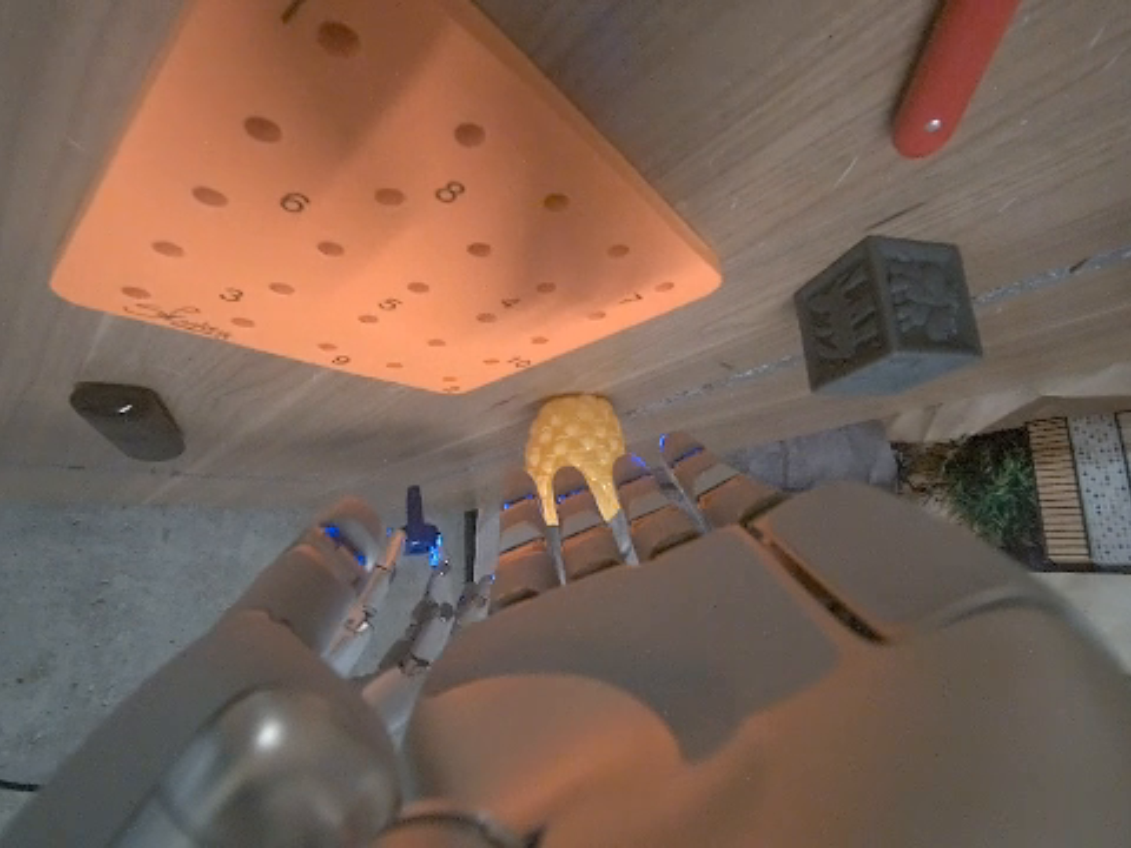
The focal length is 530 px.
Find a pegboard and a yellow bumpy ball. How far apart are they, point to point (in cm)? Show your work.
Pegboard: pixel (371, 213), depth ≈ 18.5 cm
Yellow bumpy ball: pixel (576, 427), depth ≈ 39.4 cm
Offset across the image ≈ 9.6 cm
Depth offset = 39.4 - 18.5 = 20.9 cm
Distance = √(offset across the image² + depth offset²) = √(9.6² + 20.9²) = 23.0 cm
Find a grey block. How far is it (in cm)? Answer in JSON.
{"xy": [884, 307], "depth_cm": 23.2}
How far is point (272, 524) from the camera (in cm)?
83.6
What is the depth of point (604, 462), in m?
0.391
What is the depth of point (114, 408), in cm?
33.6
